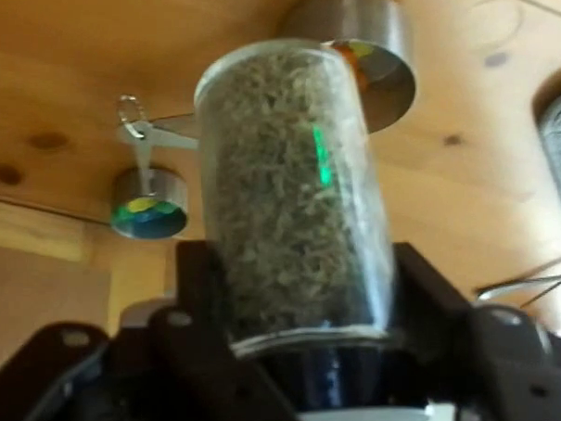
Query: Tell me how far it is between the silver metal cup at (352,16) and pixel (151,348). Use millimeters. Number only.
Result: 296
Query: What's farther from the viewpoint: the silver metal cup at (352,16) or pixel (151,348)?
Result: silver metal cup at (352,16)
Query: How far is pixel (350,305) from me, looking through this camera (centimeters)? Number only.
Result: 13.9
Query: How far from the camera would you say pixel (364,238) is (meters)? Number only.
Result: 0.150
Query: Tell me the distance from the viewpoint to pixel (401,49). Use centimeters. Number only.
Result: 37.5
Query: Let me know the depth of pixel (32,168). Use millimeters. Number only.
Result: 502
